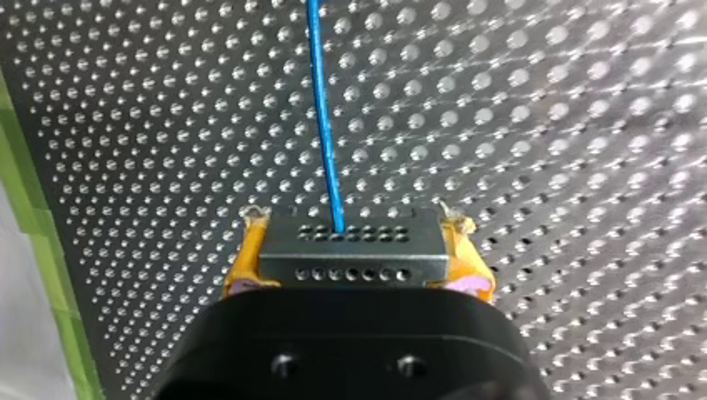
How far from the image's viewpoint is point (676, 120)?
0.26 metres

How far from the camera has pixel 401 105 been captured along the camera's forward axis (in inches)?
12.06

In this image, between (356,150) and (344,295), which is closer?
(344,295)

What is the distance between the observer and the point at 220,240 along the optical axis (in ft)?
1.30

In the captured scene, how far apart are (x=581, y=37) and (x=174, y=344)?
401mm

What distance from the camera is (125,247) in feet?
1.44

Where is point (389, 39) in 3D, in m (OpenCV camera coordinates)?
(0.020, -0.103, 0.297)

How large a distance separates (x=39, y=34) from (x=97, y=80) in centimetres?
6.3

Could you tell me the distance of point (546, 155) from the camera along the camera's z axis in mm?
283

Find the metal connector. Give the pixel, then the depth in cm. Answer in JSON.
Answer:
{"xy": [349, 249], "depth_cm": 11.0}

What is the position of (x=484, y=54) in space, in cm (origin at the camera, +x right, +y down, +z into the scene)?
(7.2, -8.9, 28.0)

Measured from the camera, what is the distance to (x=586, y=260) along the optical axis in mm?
296

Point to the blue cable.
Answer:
(324, 117)

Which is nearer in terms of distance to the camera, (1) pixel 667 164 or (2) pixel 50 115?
(1) pixel 667 164

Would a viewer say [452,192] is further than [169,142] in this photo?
No

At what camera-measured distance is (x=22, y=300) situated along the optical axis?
0.51 meters

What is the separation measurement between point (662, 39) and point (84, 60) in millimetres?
390

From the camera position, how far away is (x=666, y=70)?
0.819 feet

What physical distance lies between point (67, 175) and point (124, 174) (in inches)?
2.53
